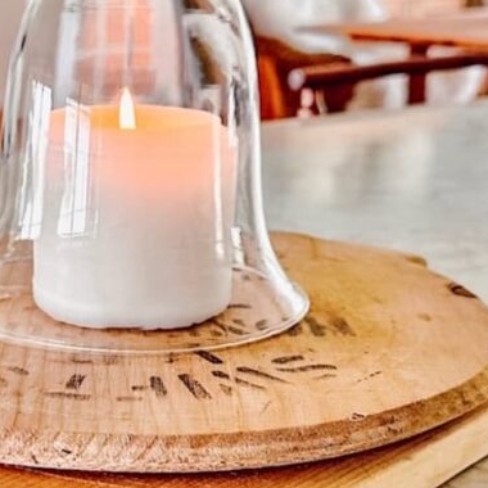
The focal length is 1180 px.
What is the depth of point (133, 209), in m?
0.513
